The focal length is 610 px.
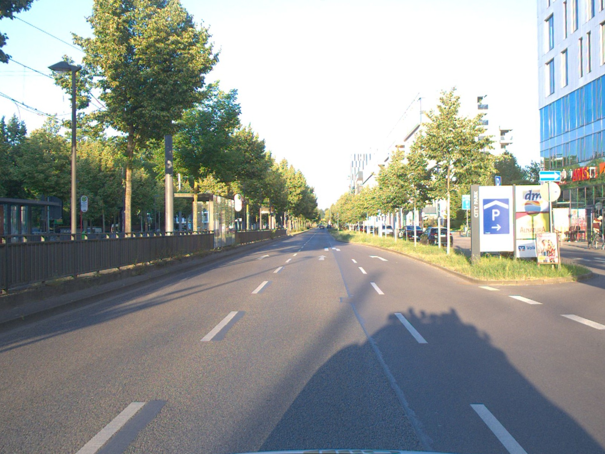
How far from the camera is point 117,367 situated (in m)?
6.66

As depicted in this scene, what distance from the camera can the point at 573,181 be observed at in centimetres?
4557

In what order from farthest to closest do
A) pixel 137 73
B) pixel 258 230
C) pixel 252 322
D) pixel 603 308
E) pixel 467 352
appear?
pixel 258 230, pixel 137 73, pixel 603 308, pixel 252 322, pixel 467 352

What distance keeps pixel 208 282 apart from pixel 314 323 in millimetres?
7314

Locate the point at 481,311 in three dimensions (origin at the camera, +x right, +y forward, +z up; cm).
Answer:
(321, 1084, -145)

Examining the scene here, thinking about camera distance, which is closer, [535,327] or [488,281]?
[535,327]

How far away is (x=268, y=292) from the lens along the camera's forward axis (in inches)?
551

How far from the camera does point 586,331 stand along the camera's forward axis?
8.62 metres

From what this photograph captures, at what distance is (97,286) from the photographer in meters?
13.6

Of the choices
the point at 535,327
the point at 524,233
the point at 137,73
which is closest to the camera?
the point at 535,327

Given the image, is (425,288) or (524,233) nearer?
(425,288)

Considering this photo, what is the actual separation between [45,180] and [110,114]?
74.1 feet

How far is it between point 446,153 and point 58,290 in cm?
1985

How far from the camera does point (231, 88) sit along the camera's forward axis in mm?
29470

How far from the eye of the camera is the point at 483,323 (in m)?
9.57

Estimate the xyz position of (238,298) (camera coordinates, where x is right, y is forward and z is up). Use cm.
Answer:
(-136, 1291, -143)

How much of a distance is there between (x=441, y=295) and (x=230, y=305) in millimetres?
4692

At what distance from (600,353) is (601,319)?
9.11 feet

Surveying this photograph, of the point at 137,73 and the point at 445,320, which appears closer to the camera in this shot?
the point at 445,320

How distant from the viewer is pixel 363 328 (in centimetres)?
927

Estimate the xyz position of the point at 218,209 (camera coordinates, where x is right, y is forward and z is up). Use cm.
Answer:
(-428, 3138, 85)

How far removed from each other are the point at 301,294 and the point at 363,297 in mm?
1485

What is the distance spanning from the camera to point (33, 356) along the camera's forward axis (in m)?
7.12
